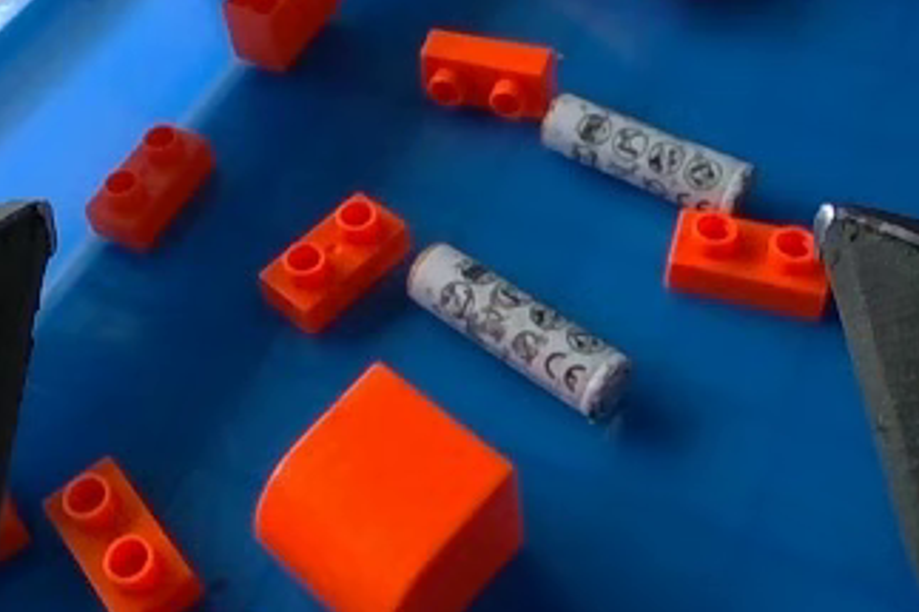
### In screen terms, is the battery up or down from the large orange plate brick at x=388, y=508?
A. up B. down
A. up

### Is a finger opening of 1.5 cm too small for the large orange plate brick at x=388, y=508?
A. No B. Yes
B. Yes

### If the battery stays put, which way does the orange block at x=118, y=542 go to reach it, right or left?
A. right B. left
A. right

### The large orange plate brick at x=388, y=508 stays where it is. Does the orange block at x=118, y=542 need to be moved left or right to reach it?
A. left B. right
B. right

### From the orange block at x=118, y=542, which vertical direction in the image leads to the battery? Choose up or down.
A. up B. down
A. up

